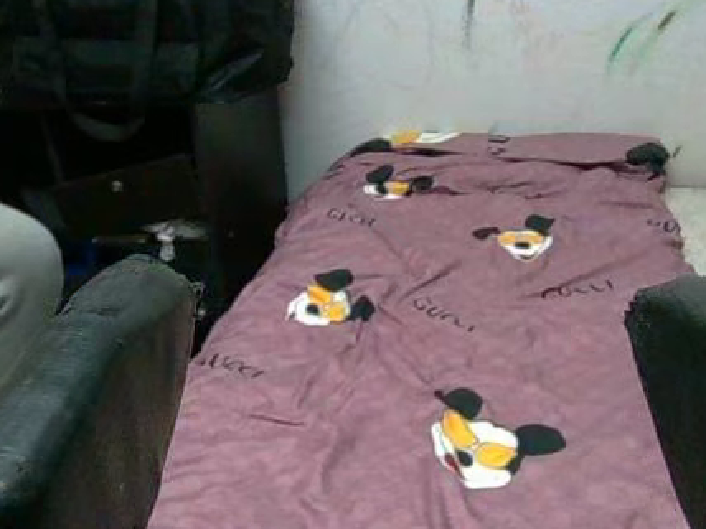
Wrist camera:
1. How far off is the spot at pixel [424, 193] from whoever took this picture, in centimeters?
118.7 cm
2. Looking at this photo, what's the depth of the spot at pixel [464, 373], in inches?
29.4 in
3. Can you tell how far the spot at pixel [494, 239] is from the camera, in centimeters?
102.2 cm
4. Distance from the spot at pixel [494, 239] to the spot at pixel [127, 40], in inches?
24.9 in
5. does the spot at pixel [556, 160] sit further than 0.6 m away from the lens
yep
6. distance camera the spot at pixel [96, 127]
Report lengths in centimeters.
109.2 cm
